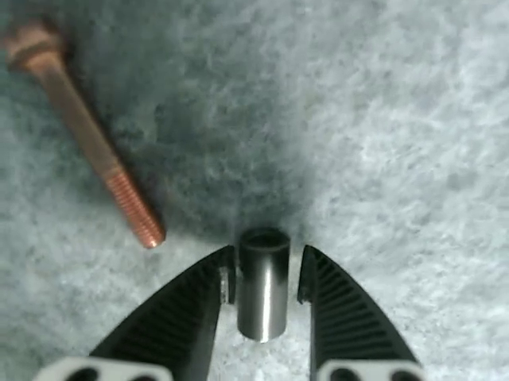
What would the dark sleeve measure tip to tip? Answer in a sentence.
A ruler laid along the dark sleeve would read about 1.5 in.
Give me the width of the dark sleeve, please. Answer in a sentence.
The dark sleeve measures 0.6 in across.
What is the depth value of the dark sleeve? Answer in a sentence.
The distance from the camera to the dark sleeve is 4.4 in.
